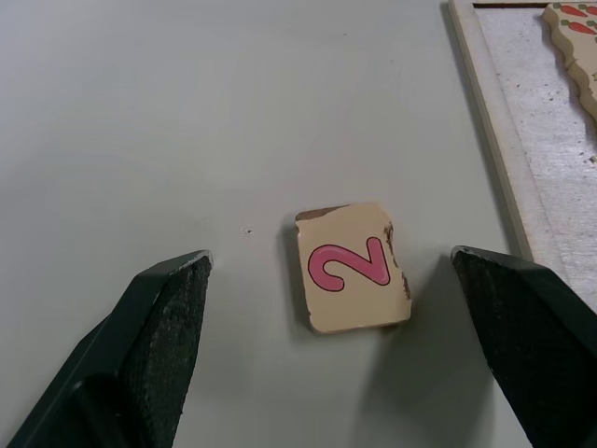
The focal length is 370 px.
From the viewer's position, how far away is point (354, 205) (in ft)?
0.359

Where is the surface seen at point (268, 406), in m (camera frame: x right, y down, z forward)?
(-0.008, 0.044, 0.087)

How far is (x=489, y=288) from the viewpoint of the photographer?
0.274 ft

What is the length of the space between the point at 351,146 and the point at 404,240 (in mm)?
37

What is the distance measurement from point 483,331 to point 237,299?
0.062m

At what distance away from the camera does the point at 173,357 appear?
7.3 centimetres

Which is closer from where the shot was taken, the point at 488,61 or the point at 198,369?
the point at 198,369

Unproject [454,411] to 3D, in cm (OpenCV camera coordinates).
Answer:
(3.6, 4.4, 8.5)

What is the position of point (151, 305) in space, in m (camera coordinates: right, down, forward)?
(-0.027, 0.015, 0.067)

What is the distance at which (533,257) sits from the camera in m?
0.101

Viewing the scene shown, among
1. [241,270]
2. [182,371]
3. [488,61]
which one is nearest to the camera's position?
[182,371]

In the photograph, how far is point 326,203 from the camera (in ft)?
0.370

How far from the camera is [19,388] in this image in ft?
0.292

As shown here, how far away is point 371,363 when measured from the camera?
0.298 feet

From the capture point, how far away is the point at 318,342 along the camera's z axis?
0.093 meters

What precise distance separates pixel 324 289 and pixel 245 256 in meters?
0.025

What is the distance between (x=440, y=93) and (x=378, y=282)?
3.12 inches

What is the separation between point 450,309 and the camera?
3.81 inches

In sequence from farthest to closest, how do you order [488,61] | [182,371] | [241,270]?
[488,61], [241,270], [182,371]

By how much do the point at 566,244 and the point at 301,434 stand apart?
9.0 centimetres

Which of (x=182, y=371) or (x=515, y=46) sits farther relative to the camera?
(x=515, y=46)

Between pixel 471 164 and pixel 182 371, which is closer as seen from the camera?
pixel 182 371
